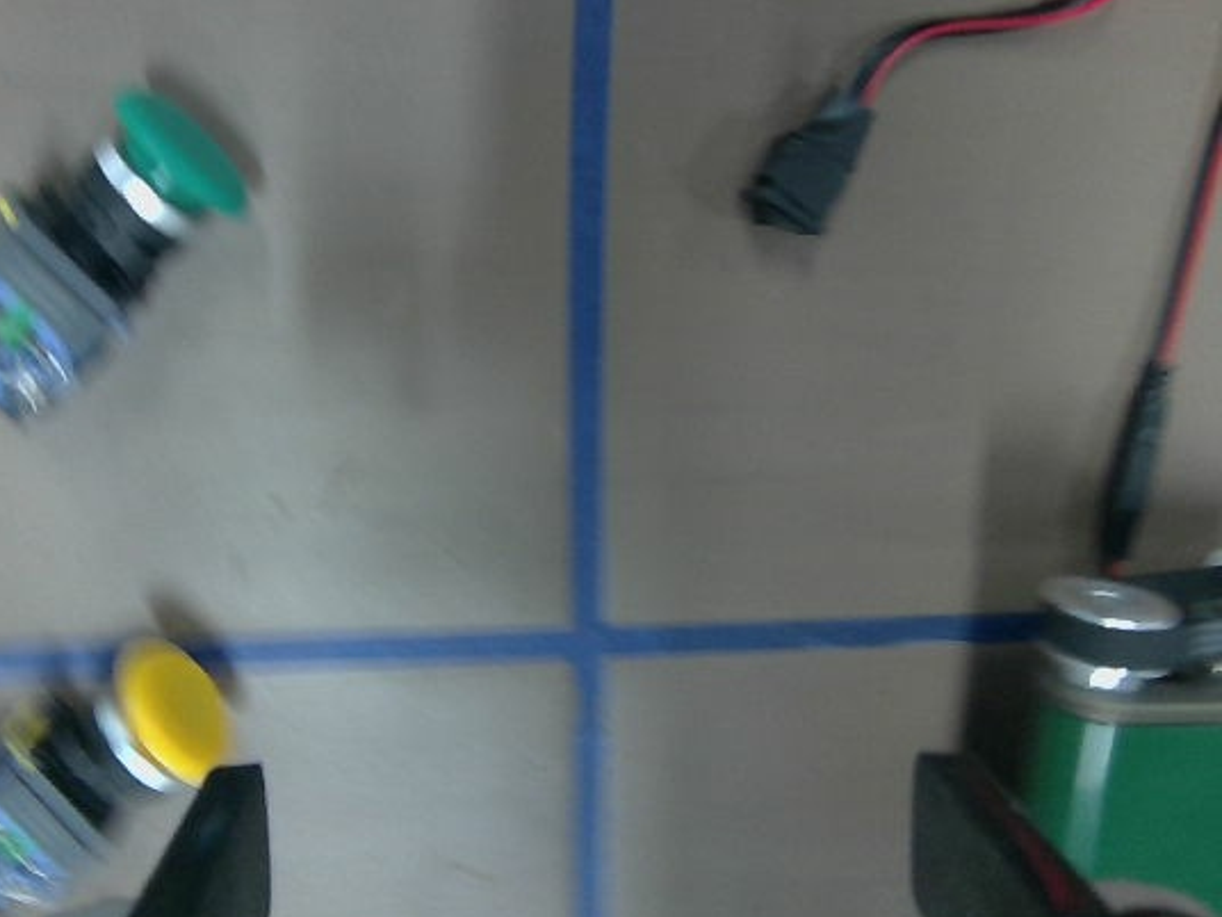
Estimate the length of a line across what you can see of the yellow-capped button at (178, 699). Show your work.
True size: about 2.7 cm
Edge pixels: (137, 741), (205, 673)
Size in pixels = sqrt((205 - 137)^2 + (741 - 673)^2) = 96 px
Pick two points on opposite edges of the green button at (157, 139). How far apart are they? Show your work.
True size: about 3.7 cm
Edge pixels: (117, 99), (233, 215)
Size in pixels = sqrt((233 - 117)^2 + (215 - 99)^2) = 164 px
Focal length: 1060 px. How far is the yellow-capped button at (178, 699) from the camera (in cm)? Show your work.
Distance = focal length * true size / size in pixels = 1060 * 2.7 / 96 = 29.8 cm
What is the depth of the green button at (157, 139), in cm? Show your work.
Distance = focal length * true size / size in pixels = 1060 * 3.7 / 164 = 23.9 cm
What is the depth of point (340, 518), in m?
0.302
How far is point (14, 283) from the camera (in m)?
0.249
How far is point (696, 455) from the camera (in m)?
0.307
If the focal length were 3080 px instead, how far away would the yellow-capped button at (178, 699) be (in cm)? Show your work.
Distance = focal length * true size / size in pixels = 3080 * 2.7 / 96 = 86.6 cm
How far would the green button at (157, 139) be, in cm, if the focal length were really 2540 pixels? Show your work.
Distance = focal length * true size / size in pixels = 2540 * 3.7 / 164 = 57.3 cm
